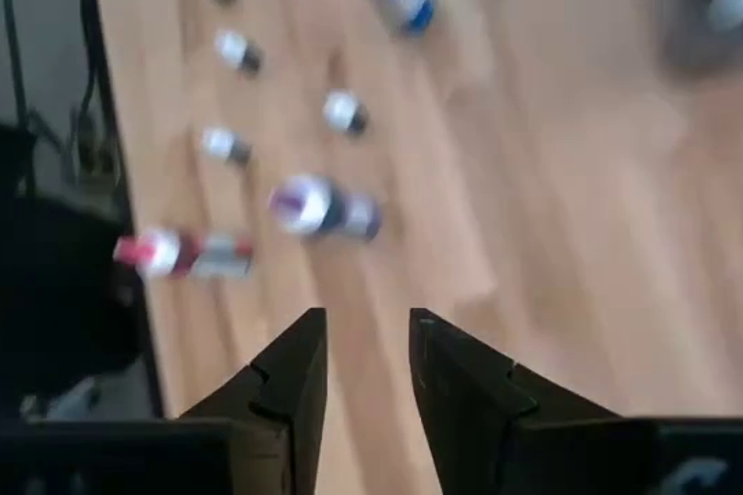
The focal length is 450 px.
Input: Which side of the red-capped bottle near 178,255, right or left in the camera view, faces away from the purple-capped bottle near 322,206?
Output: Left.
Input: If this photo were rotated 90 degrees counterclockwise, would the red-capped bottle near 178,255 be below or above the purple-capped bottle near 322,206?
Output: Below.
